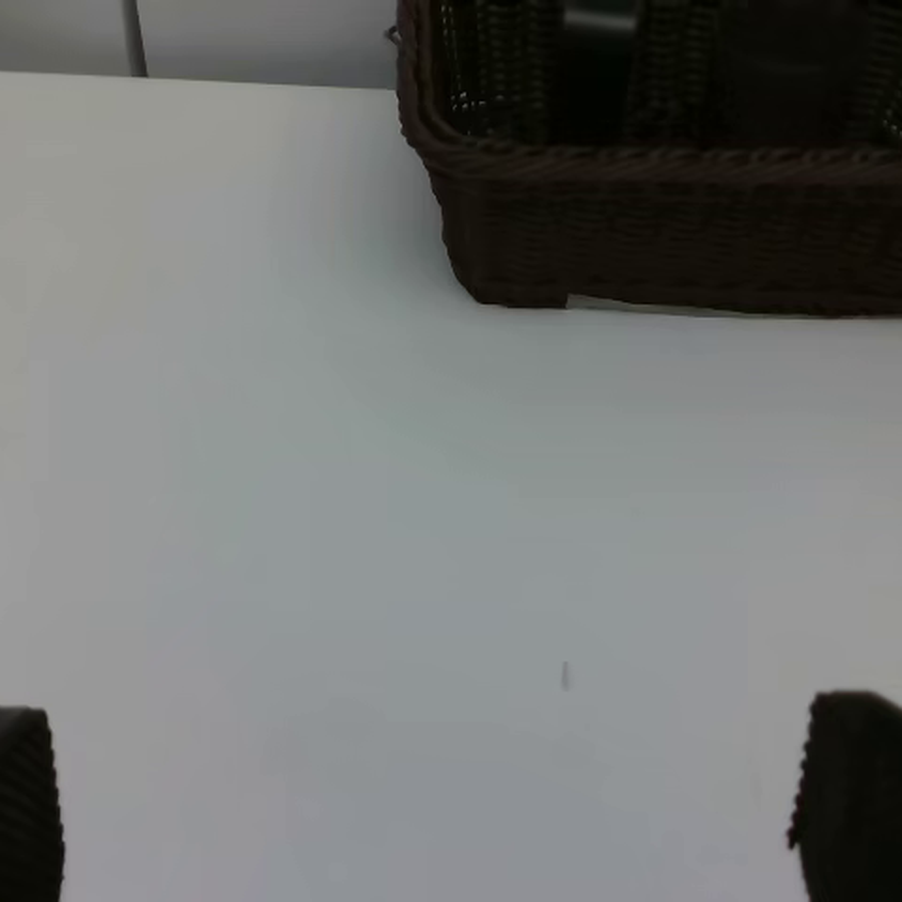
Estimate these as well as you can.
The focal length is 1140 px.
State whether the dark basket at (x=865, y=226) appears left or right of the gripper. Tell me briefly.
Right, judging by the image.
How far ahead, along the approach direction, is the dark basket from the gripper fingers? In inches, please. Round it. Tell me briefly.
The dark basket: 15 inches.
